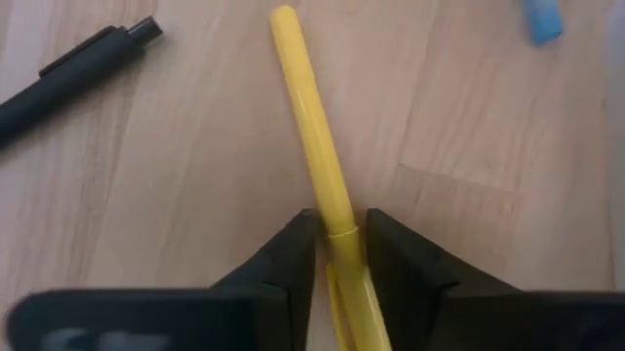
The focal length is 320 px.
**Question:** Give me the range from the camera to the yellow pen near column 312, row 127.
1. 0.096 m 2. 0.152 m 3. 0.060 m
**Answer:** 1

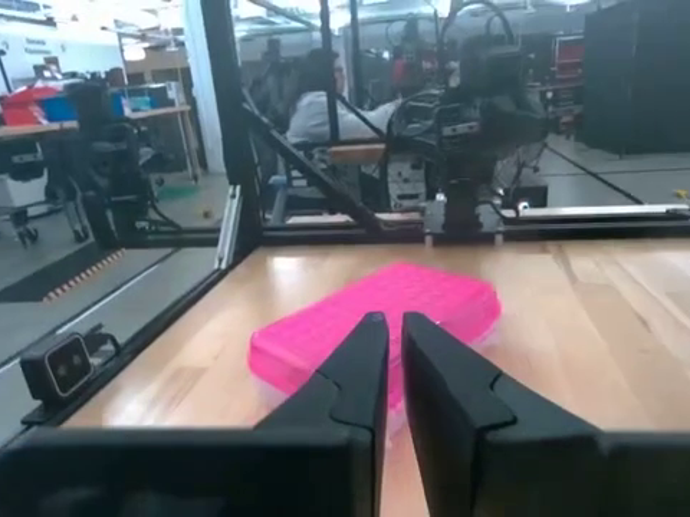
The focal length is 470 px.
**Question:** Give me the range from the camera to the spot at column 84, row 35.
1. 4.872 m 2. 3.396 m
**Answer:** 1

